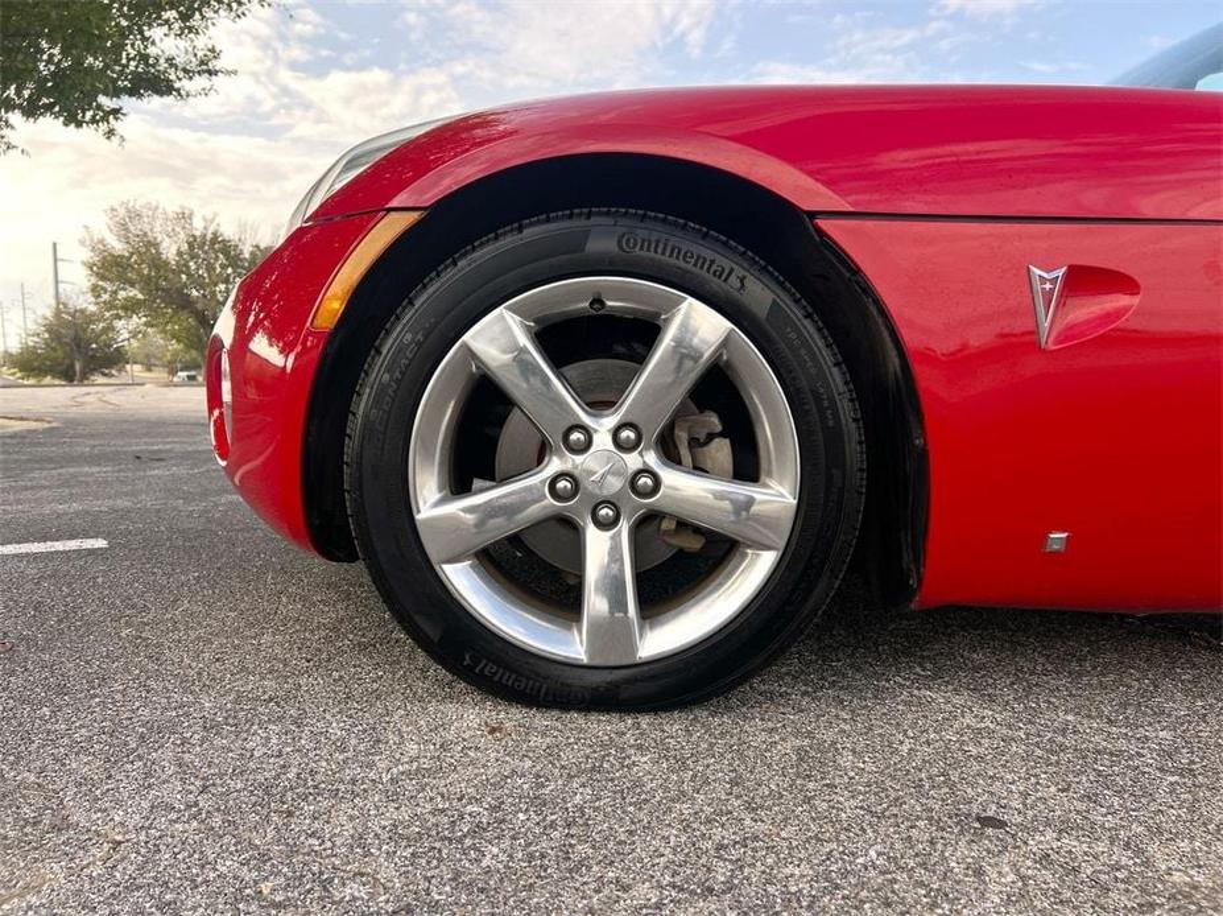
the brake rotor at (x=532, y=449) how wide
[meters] ~0.294 m
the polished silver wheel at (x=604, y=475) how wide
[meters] ~0.498 m
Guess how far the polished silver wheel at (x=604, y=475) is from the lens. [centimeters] ~137.0 cm
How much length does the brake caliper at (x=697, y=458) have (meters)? ~0.197 m
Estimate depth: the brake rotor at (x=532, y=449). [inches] ~59.7 in
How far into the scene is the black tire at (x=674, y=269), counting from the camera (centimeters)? ~135.9 cm
